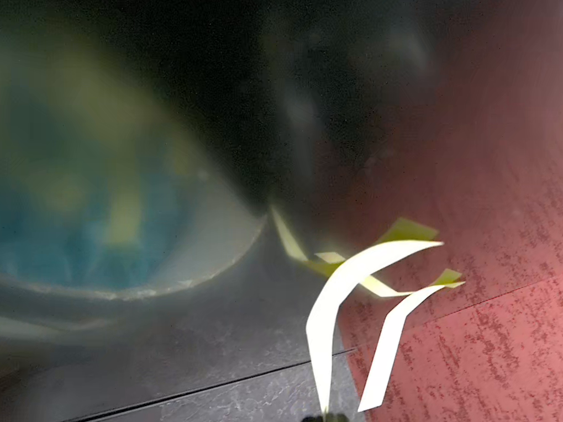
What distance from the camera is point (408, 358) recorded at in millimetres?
766

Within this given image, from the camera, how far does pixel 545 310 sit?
0.62 meters

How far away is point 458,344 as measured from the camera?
27.74 inches

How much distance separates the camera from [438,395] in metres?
0.71

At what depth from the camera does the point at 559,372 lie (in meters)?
0.59

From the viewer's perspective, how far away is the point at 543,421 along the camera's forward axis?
596 millimetres
